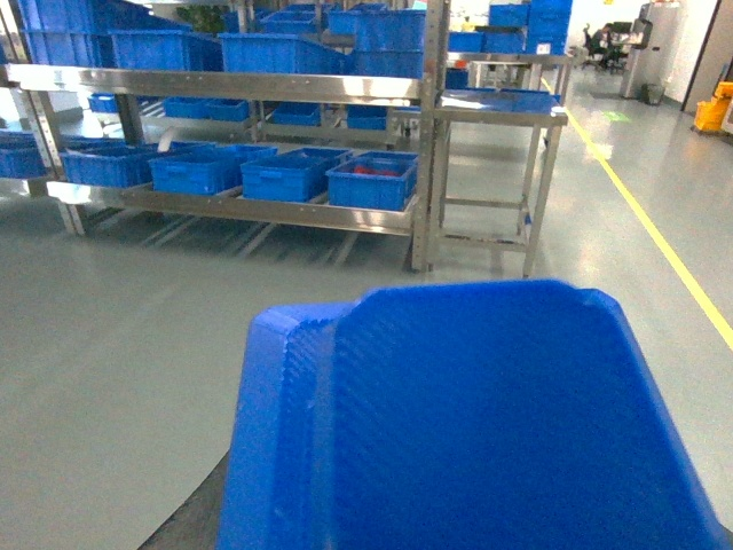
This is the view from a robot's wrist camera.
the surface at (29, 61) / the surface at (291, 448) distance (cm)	286
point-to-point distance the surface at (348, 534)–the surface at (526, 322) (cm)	4
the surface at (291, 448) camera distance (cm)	6
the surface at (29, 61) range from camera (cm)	216
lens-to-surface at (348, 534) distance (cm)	5
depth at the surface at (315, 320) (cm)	8
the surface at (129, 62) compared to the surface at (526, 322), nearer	surface at (526, 322)
